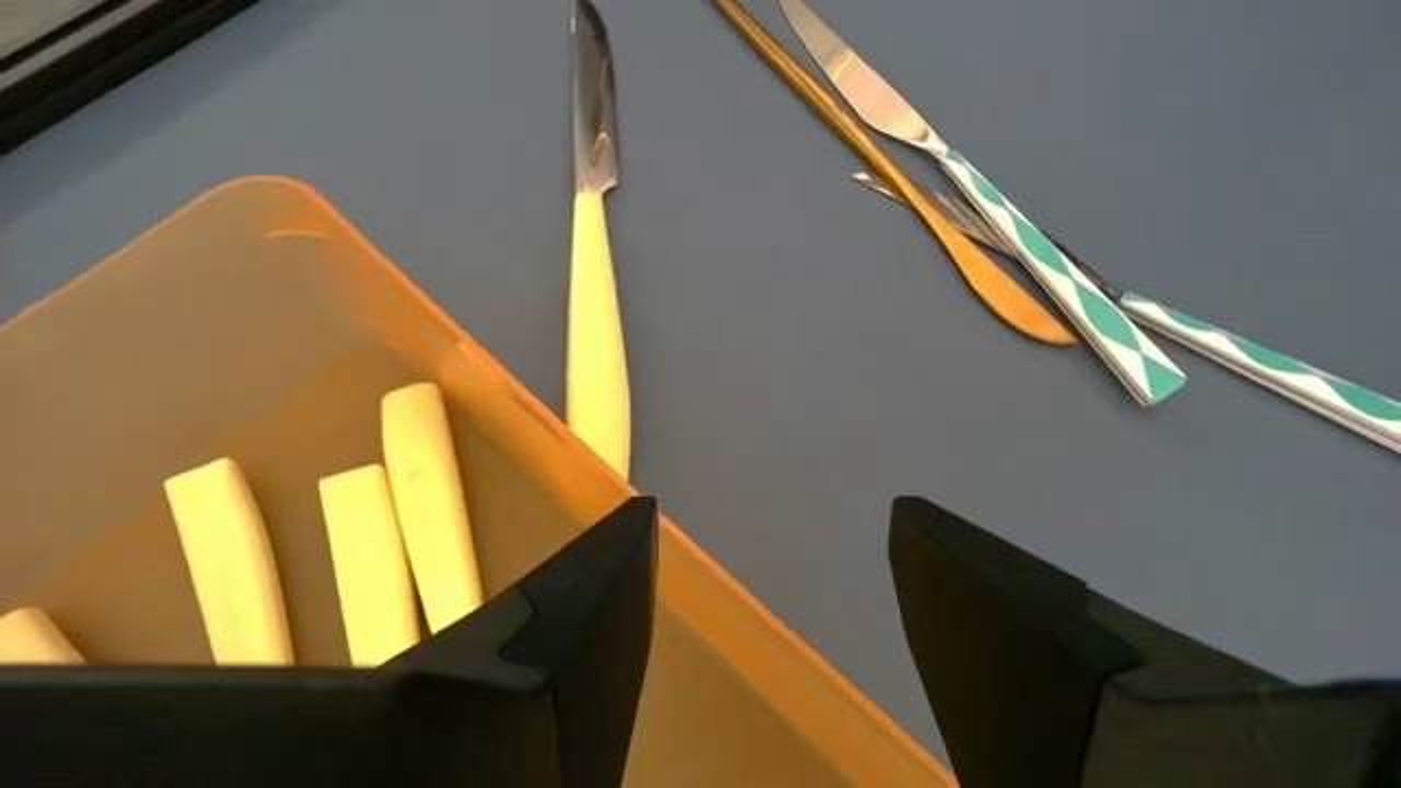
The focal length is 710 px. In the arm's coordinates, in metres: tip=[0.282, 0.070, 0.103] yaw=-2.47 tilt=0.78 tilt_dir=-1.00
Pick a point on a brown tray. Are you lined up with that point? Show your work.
Brown tray: pixel (287, 261)
Spot straight below the gripper: (709, 619)
Offset right in the image ≈ -0.131 m
Offset up in the image ≈ 0.100 m
Image right, in the arm's axes = (cos(yaw), sin(yaw)) = (cos(-2.47), sin(-2.47)) = (-0.783, -0.622)
Image up, in the arm's axes = (-sin(yaw), cos(yaw)) = (0.622, -0.783)
Move = offset right × image right + offset up × image up = -0.131 × (-0.783, -0.622) + 0.100 × (0.622, -0.783) = (0.165, 0.003) m
Target = tip + move = (0.282, 0.070) + (0.165, 0.003) = (0.447, 0.073) m
Length of the move = √(0.165² + 0.003²) = 0.165 m
Lined up (within 0.02 m)? 0.165 ≥ 0.02, so no
